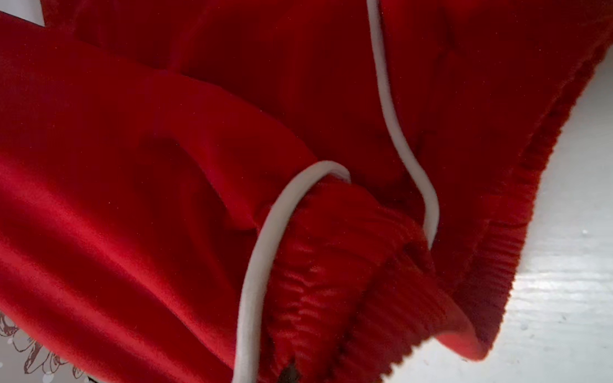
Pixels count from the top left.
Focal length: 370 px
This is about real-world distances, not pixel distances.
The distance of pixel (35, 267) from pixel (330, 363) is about 0.13 metres.
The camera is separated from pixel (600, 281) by 0.15 metres.
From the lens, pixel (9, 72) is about 0.17 metres away.
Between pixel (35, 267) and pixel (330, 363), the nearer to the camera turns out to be pixel (330, 363).
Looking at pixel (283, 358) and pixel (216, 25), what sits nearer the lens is pixel (283, 358).
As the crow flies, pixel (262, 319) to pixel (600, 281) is 0.14 metres.
